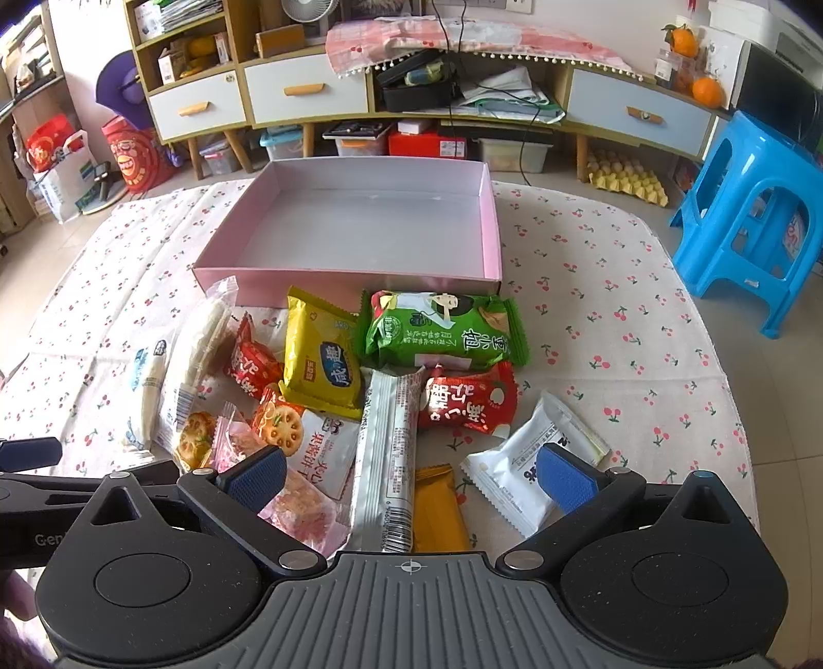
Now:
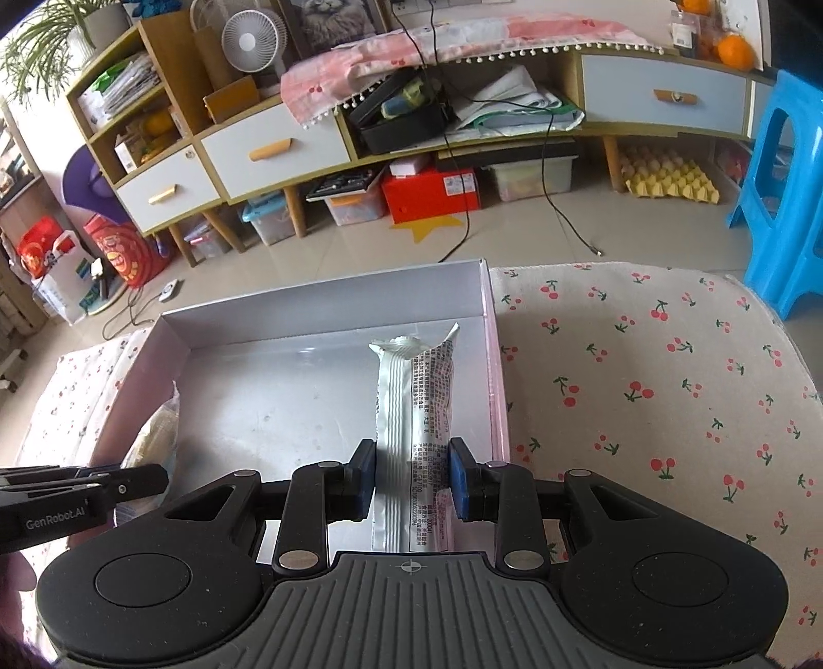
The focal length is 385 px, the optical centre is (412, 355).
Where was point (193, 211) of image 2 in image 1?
[216, 128]
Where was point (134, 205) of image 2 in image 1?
[162, 113]
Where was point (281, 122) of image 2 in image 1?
[319, 68]
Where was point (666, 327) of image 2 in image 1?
[580, 220]
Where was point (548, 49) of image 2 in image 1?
[549, 59]
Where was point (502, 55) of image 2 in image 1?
[511, 56]
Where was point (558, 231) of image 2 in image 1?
hidden
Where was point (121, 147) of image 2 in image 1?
[165, 59]
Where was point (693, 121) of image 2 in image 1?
[655, 137]
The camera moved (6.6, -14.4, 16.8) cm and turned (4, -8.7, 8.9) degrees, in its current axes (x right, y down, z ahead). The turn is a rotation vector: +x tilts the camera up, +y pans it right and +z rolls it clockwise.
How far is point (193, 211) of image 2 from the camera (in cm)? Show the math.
Same point in image 1: (216, 128)
Lens distortion: too large to triangulate
Depth by eye ≈ 93.9 cm
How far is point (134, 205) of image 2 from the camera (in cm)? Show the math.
Same point in image 1: (162, 113)
Lens distortion: too large to triangulate
Depth by eye ≈ 90.0 cm
